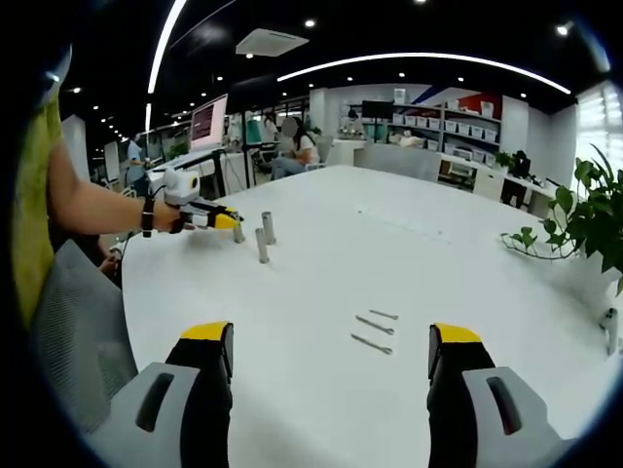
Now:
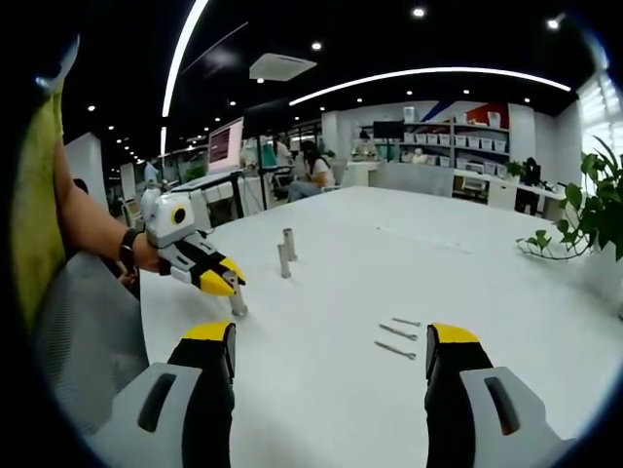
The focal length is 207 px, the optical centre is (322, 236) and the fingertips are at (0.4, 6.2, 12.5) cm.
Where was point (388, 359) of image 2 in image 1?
[365, 352]
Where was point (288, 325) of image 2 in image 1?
[265, 313]
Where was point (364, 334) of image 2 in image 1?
[341, 326]
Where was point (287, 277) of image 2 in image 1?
[265, 262]
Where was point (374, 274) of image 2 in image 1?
[353, 261]
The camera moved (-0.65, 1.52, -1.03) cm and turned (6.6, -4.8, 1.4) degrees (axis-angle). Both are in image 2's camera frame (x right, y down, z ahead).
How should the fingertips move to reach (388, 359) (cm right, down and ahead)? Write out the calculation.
Same point in image 1: (365, 352)
Lens distortion: too large to triangulate
Depth ≈ 19.1 cm
Right of the camera ≈ 7.4 cm
Down from the camera ≈ 13.5 cm
Offset = (right, down, depth) − fingertips = (7.4, 13.5, 19.1) − (0.4, 6.2, 12.5) = (7.0, 7.3, 6.6) cm
Would the fingertips close on that exact spot? no
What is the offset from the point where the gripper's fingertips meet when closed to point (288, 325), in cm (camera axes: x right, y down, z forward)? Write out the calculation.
Same point in image 1: (265, 313)
Lens distortion: small
Without the rotation = (265, 313) rotated by (-6.6, 4.8, -1.4) degrees = (283, 341)
Disparity in y = 341 − 325 = 16 px
Pixels from centre = 341 − 236 = 105 px
Depth = (focal length × move down − pixels from centre × move ahead) ÷ disparity = (207 × 1.52 − 105 × (-1.03)) ÷ 16 = (314.64 − (-108.15)) ÷ 16 = 422.79 ÷ 16 = 26.4 cm
Right of the camera ≈ -4.7 cm
Down from the camera ≈ 12.2 cm
Offset = (right, down, depth) − fingertips = (-4.7, 12.2, 26.4) − (0.4, 6.2, 12.5) = (-5.1, 6.0, 13.9) cm
Would the fingertips close on that exact spot? no
